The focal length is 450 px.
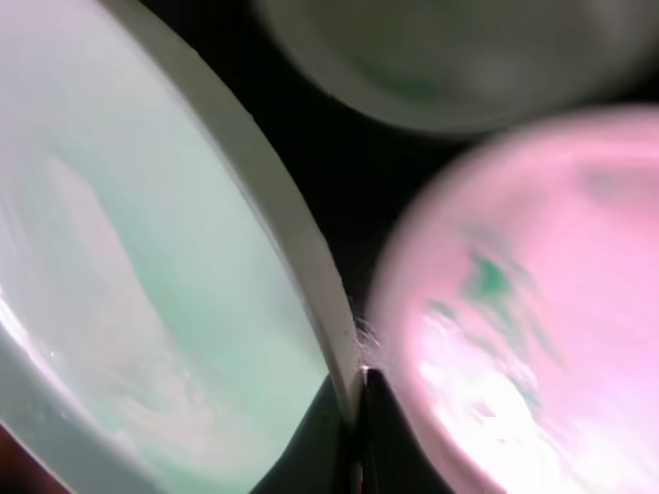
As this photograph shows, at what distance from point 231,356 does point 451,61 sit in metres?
0.147

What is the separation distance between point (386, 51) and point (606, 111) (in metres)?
0.093

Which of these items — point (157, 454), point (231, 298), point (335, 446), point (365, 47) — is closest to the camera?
point (335, 446)

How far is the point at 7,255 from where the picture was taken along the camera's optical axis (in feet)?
0.477

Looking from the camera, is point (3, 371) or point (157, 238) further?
point (3, 371)

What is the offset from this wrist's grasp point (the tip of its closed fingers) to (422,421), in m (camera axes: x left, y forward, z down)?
(-0.041, 0.118, 0.050)

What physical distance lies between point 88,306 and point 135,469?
57 mm

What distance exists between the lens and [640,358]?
6.76 inches

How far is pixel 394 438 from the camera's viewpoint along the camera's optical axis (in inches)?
2.56

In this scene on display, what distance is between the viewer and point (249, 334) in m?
0.111

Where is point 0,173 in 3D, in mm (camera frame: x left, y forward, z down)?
(94, 130, -21)

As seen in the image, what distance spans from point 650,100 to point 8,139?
211mm

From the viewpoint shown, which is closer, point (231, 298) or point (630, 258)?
point (231, 298)

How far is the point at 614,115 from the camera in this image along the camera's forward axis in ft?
0.533

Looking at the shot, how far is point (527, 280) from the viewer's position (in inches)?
7.37

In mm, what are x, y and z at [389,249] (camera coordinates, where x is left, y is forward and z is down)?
(-29, 213, 1)

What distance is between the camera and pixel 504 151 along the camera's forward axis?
0.183 meters

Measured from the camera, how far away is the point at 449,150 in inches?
7.63

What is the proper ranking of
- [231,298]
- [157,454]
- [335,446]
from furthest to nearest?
1. [157,454]
2. [231,298]
3. [335,446]

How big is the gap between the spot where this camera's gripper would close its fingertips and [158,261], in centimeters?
6.0

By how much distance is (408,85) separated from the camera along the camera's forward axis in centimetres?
19.1

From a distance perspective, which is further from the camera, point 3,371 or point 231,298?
point 3,371

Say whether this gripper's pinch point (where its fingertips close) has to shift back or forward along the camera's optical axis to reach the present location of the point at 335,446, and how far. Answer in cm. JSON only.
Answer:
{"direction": "back", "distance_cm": 3.1}

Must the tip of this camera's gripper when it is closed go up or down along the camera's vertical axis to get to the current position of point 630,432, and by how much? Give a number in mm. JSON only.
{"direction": "down", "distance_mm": 42}

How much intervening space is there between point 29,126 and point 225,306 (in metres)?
0.069

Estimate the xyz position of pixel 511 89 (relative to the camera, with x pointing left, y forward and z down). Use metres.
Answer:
(-0.074, 0.176, -0.064)

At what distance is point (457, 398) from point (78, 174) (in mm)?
177
